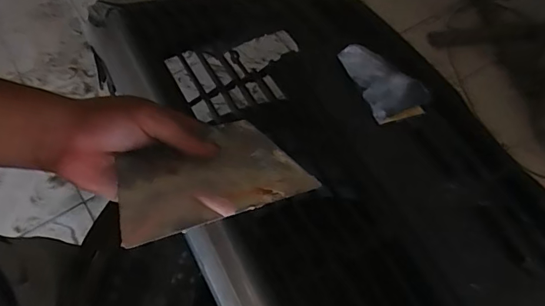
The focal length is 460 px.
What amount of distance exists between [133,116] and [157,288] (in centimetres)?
31.1

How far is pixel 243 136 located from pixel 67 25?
1501 mm

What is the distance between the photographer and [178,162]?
1.124ft

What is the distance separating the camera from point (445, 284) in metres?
0.46

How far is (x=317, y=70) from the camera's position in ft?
1.95

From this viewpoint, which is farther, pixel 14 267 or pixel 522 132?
pixel 522 132

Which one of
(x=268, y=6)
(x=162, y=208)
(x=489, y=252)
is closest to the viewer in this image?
(x=162, y=208)

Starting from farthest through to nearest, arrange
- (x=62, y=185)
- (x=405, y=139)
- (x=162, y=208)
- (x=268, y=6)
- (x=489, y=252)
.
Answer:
(x=62, y=185) > (x=268, y=6) > (x=405, y=139) > (x=489, y=252) > (x=162, y=208)

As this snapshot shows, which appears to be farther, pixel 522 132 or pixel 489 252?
pixel 522 132

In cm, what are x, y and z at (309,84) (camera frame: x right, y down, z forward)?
(4.8, -8.8, 58.9)

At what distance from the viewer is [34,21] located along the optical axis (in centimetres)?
163.6

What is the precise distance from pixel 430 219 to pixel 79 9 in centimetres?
158.1

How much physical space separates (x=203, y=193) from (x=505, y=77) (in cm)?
149.3

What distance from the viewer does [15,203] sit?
1.44 m

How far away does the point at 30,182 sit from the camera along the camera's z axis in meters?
1.44

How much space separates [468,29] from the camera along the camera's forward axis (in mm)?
1568

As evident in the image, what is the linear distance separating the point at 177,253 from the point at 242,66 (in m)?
0.27

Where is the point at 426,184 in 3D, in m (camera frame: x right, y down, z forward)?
(0.175, 0.036, 0.517)

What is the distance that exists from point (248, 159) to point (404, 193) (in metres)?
0.23

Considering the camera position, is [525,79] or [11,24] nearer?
[525,79]

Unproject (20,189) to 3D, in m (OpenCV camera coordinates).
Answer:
(-0.791, 0.114, 1.437)

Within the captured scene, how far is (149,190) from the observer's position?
319mm

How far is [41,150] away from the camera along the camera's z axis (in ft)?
1.09
